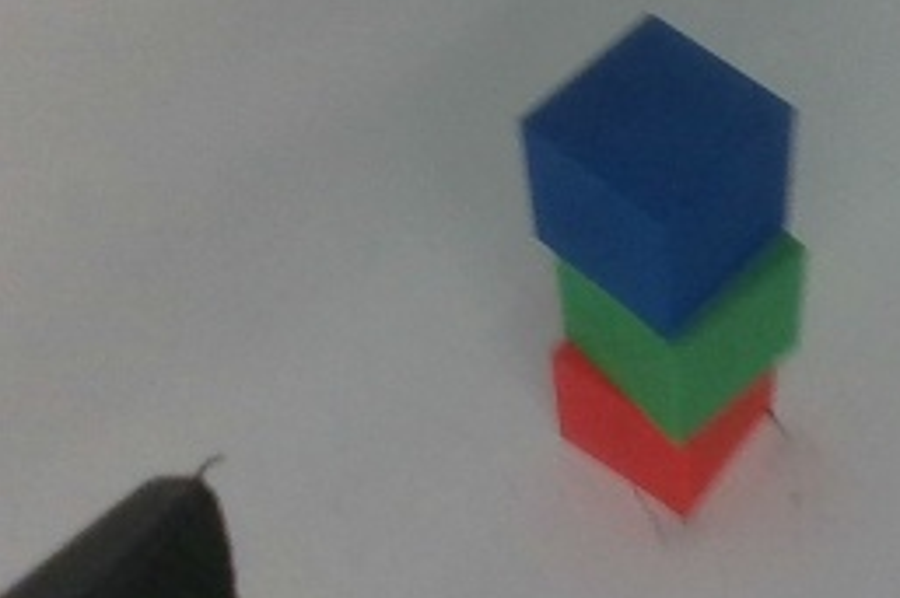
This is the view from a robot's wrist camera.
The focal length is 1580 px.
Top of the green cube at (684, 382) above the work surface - 0.09 meters
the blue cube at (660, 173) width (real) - 0.07 meters
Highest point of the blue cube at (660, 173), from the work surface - 0.15 meters
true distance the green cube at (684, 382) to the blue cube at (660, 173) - 0.07 meters
